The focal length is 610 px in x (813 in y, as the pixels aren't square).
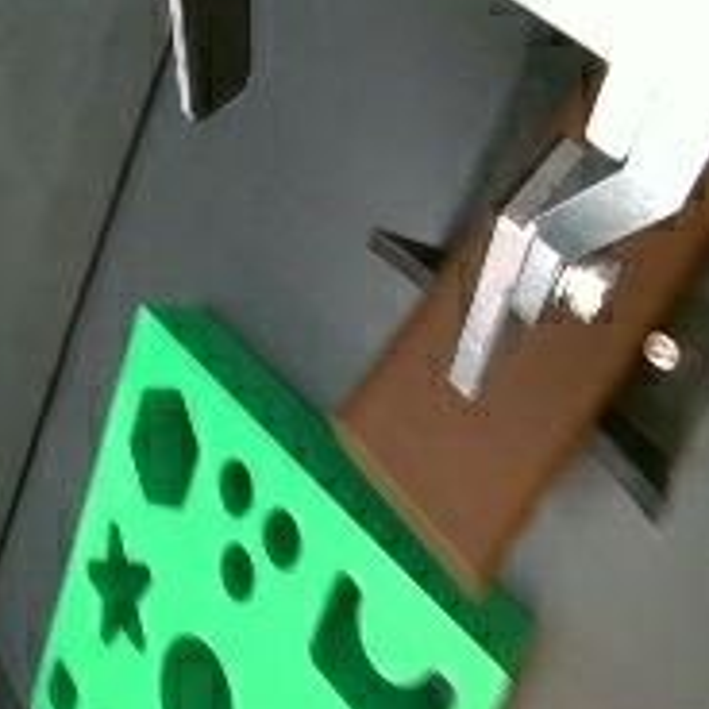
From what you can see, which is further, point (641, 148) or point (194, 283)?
point (194, 283)

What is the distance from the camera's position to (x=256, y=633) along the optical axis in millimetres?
294

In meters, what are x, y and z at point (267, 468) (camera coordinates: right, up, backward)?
(-0.042, -0.041, -0.288)

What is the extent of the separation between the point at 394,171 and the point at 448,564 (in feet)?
0.545

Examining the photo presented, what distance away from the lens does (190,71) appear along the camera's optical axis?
0.153 meters

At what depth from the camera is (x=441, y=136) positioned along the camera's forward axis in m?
0.296

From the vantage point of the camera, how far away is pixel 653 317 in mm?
200

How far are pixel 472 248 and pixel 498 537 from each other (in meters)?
0.077

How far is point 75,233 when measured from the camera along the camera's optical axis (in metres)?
0.397

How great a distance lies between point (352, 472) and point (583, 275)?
0.205 m

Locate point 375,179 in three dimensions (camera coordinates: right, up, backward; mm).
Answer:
(10, 68, -313)

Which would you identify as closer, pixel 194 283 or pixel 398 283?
pixel 398 283

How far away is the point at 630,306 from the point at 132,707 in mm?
301

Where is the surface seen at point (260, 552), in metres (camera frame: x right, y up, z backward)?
(-0.046, -0.072, -0.291)

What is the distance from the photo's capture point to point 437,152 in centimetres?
29.7

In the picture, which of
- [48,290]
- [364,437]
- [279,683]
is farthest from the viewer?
[48,290]

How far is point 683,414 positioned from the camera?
9.71 inches

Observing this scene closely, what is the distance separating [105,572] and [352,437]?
236 millimetres

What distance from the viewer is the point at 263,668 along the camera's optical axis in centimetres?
29.2

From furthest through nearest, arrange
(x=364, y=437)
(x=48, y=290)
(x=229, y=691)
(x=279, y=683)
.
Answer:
(x=48, y=290), (x=229, y=691), (x=279, y=683), (x=364, y=437)

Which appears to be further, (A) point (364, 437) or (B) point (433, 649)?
(B) point (433, 649)

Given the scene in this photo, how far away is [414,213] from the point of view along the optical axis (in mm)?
304

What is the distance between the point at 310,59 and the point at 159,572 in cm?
22.7
